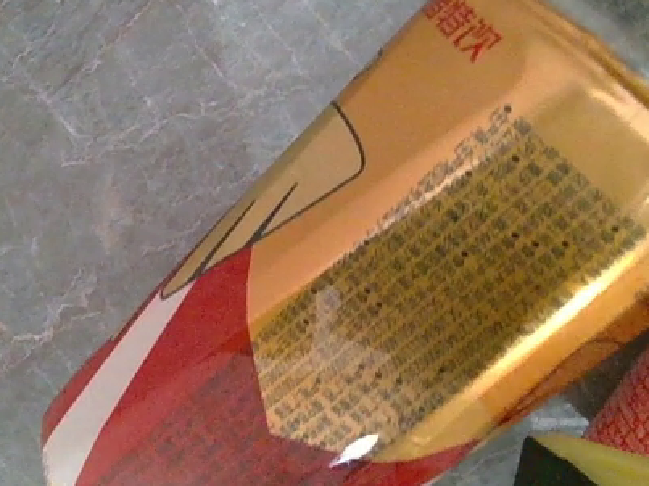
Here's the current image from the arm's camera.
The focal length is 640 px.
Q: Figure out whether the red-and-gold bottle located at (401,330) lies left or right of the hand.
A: right
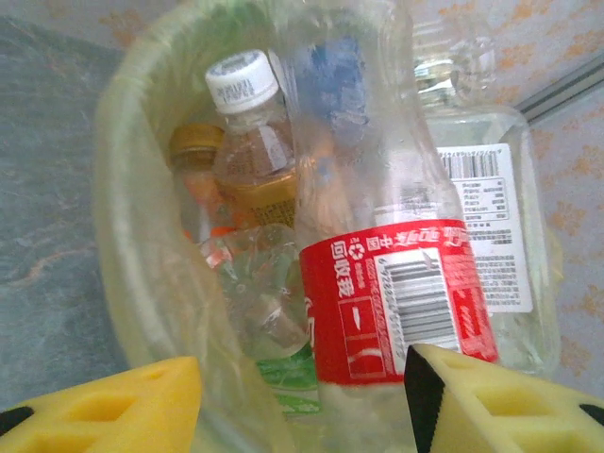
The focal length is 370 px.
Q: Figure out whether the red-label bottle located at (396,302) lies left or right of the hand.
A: right
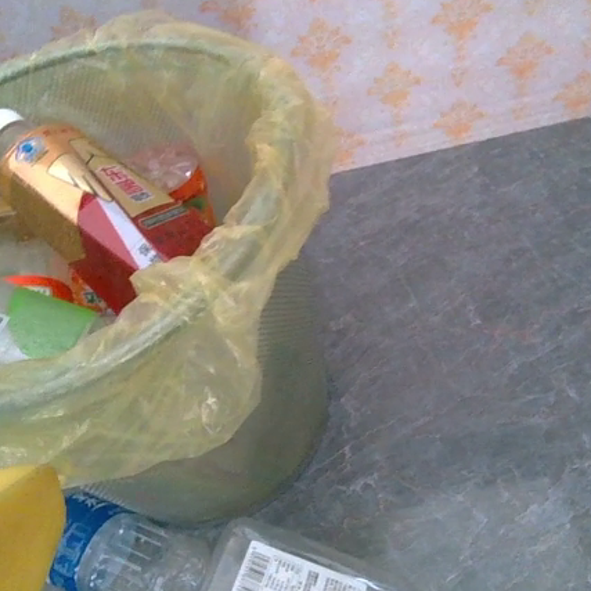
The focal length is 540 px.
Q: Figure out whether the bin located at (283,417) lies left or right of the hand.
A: left
